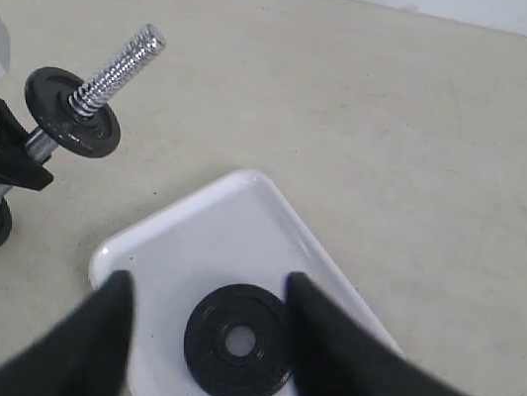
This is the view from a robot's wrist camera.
(1) Work out how much the end effector should move sideways and vertically to point at the plate located at (x=237, y=342). Answer in millimeters.
Solution: Right 22 millimetres, down 199 millimetres
(2) How far is the tray located at (x=198, y=236) laterally from where the fingertips are, in millimeters?
Solution: Left 12 millimetres
